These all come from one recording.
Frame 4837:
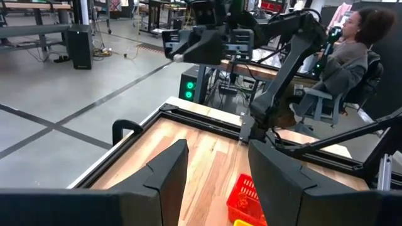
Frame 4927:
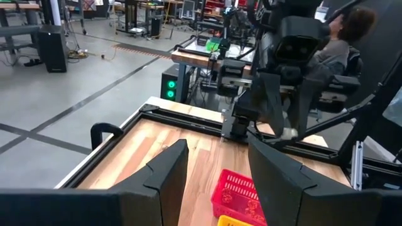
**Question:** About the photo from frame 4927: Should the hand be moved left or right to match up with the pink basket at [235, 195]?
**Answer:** right

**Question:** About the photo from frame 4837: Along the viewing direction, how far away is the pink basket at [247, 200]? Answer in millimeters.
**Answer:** 502 mm

